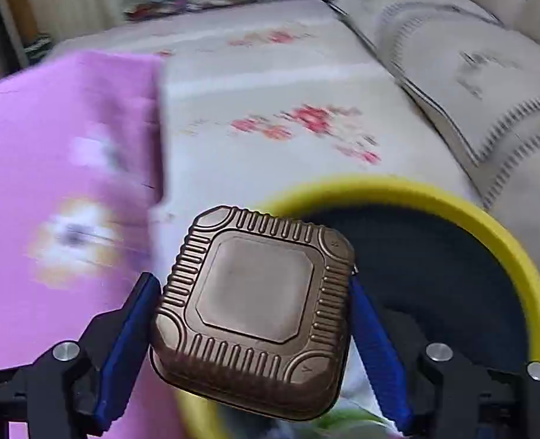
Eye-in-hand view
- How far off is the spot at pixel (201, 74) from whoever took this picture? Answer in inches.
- ~53.9in
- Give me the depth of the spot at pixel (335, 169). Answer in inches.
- ~37.5in
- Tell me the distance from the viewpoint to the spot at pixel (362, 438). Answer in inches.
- ~7.4in
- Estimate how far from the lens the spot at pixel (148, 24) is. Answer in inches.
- ~75.3in
